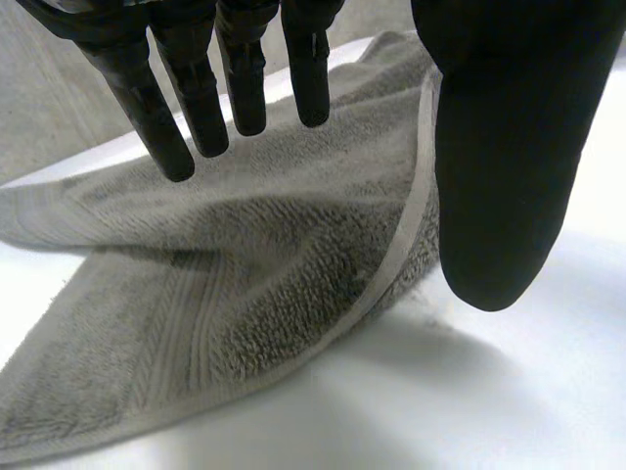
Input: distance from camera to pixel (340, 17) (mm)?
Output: Looks like 897 millimeters.
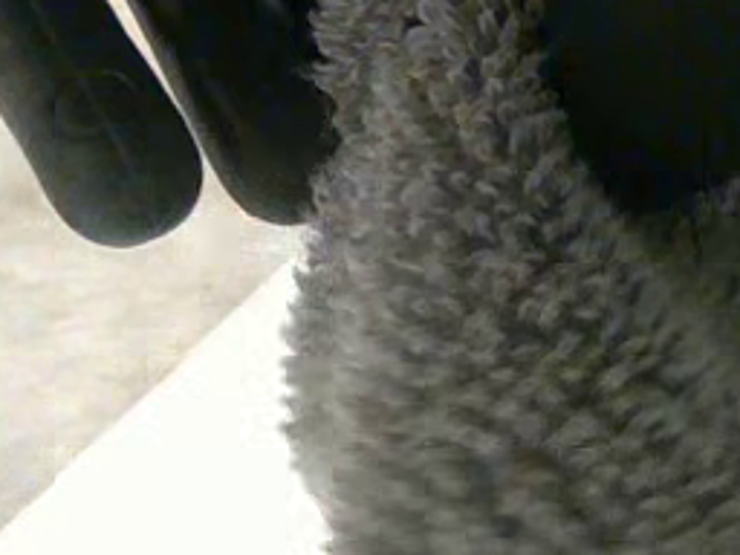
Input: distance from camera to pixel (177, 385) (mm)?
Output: Looks like 757 millimeters.
